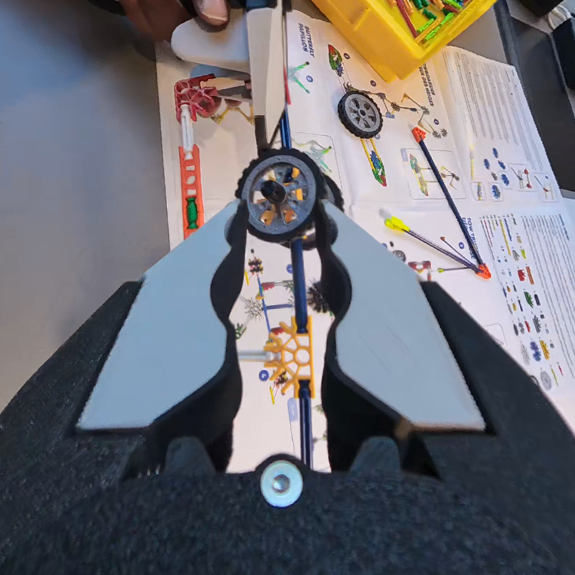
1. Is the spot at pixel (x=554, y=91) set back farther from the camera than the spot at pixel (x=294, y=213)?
Yep
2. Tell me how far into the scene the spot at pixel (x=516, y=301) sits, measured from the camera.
Roughly 35.8 centimeters from the viewpoint.
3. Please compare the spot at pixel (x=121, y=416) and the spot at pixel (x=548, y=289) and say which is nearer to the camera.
Should be the spot at pixel (x=121, y=416).
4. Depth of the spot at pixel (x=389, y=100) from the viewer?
That's 34.0 centimeters.
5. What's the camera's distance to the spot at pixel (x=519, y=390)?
It's 7.2 centimeters away.
